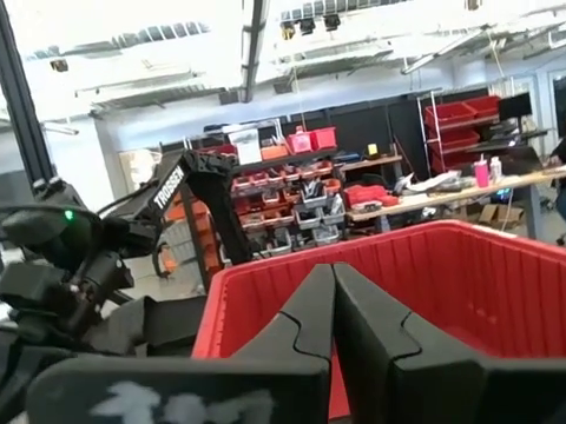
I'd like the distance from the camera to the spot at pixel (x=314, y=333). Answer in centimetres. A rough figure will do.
About 6 centimetres
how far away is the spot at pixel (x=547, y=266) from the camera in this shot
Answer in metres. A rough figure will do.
About 0.44 metres
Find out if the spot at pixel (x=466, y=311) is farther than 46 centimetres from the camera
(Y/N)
Y
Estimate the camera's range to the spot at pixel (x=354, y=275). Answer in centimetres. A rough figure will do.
About 9 centimetres
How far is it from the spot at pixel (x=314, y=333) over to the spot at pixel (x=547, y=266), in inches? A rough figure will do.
About 19 inches
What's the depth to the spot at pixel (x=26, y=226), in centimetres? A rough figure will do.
About 39 centimetres
